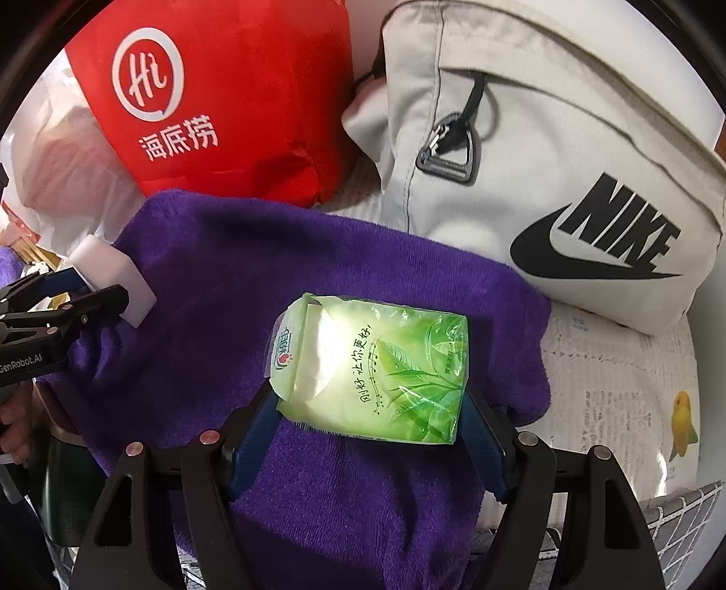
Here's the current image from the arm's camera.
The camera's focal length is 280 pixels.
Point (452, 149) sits 124 mm from the camera.
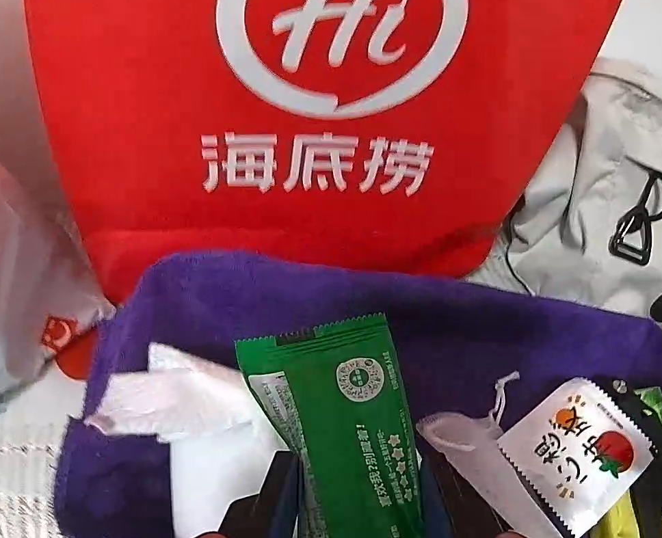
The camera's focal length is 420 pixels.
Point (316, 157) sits 170 mm from the camera.
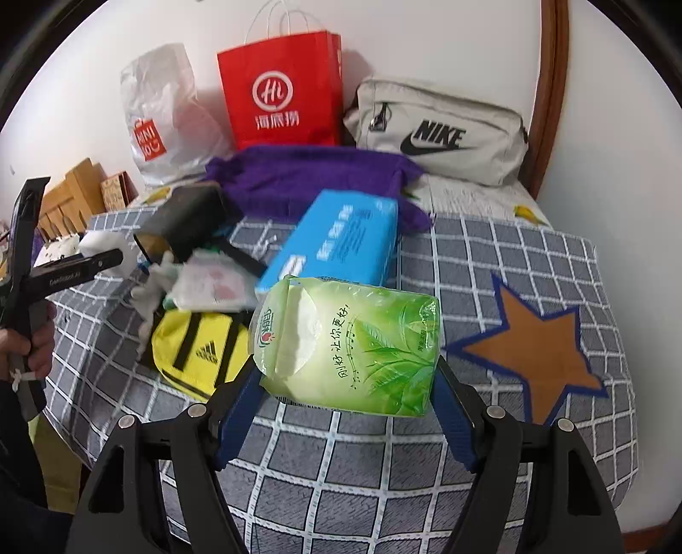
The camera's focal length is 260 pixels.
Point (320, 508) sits 125 mm from the camera.
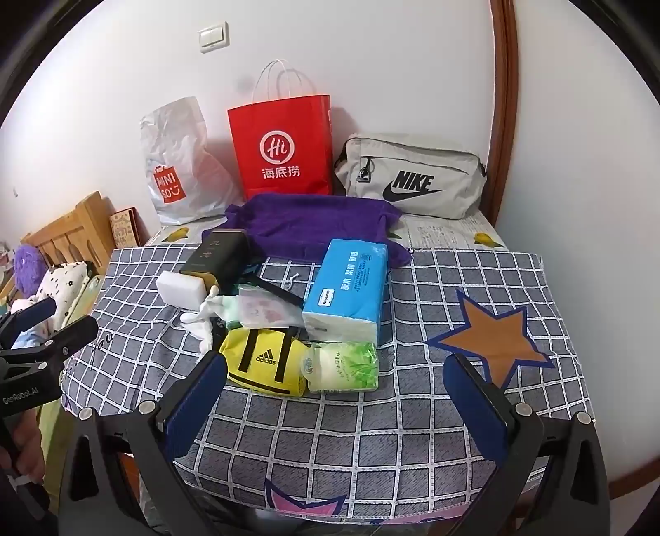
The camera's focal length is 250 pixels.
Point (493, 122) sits 535 mm from the camera.
